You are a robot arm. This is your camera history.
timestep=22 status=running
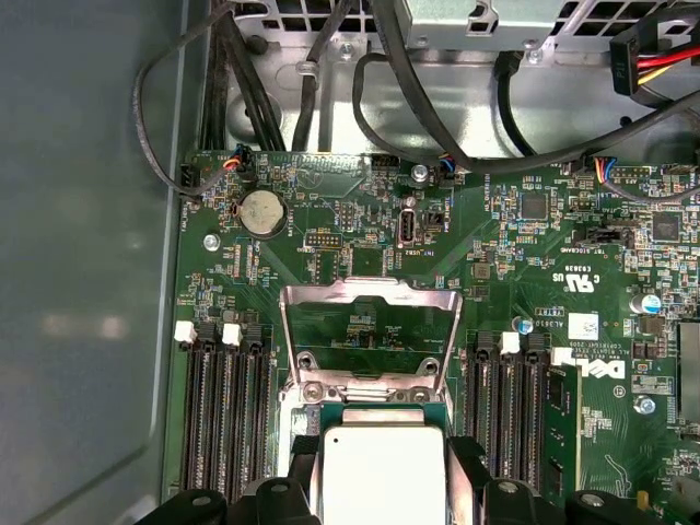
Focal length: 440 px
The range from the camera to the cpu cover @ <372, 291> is 0.145 m.
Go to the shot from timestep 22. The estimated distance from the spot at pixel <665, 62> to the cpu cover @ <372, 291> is 0.135 m.
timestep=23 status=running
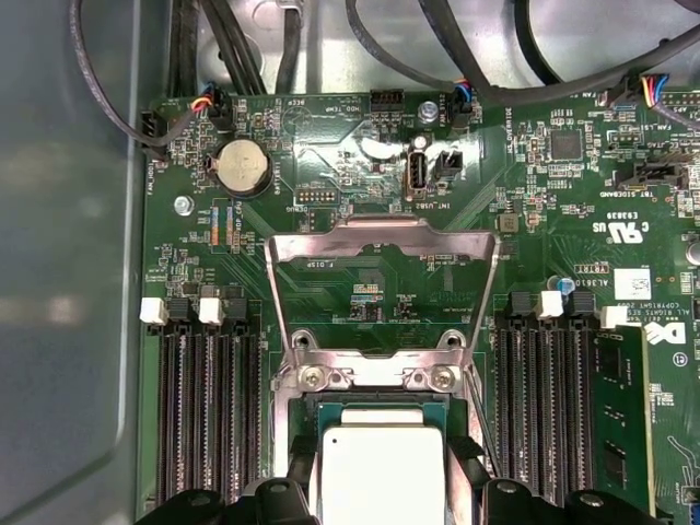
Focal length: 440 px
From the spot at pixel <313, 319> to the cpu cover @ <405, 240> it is 0.045 m.
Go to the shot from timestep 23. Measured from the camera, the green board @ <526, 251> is 0.161 m away.
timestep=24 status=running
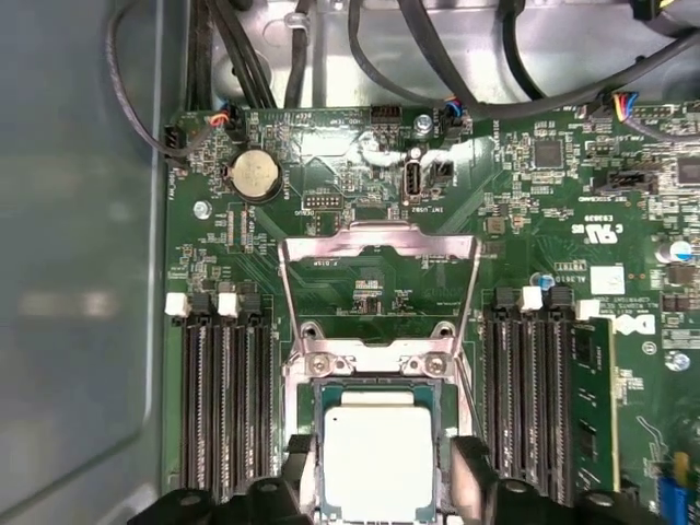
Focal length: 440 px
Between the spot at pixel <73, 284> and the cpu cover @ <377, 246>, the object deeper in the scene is the cpu cover @ <377, 246>.
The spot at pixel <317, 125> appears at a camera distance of 0.185 m.
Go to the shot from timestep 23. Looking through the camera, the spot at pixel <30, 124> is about 0.115 m away.
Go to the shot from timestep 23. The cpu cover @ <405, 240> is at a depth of 0.161 m.
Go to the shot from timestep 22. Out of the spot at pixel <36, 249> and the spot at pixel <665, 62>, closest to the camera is the spot at pixel <36, 249>.
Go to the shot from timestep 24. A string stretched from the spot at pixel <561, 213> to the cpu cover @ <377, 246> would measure 0.077 m.
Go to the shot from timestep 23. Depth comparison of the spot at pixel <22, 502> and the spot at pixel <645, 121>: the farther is the spot at pixel <645, 121>.
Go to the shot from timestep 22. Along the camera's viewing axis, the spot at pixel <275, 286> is 0.198 m out.
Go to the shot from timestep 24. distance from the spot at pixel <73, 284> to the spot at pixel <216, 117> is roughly 0.079 m
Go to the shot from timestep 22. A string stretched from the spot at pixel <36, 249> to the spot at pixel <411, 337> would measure 0.141 m.
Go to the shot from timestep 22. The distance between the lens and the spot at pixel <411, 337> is 0.193 m.
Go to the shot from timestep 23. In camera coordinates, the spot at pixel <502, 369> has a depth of 0.156 m.
